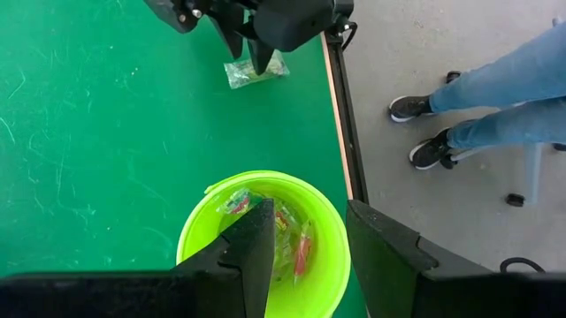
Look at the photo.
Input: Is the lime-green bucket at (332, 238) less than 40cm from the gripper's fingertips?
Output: Yes.
